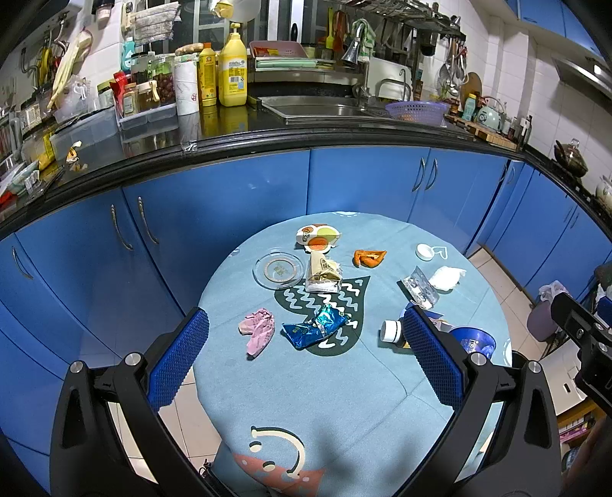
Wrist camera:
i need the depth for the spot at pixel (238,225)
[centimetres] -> Roughly 48.4 cm.
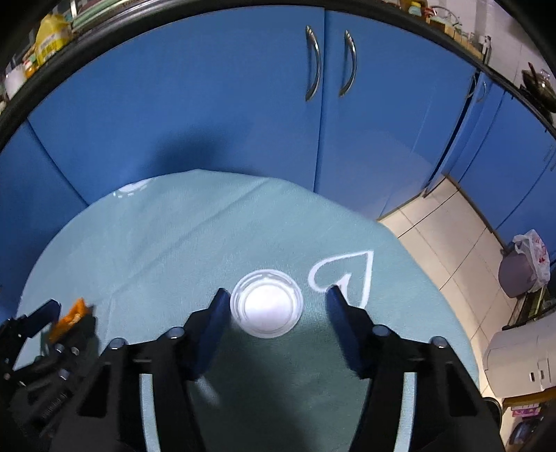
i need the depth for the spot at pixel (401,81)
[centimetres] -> Roughly 28.0 cm.
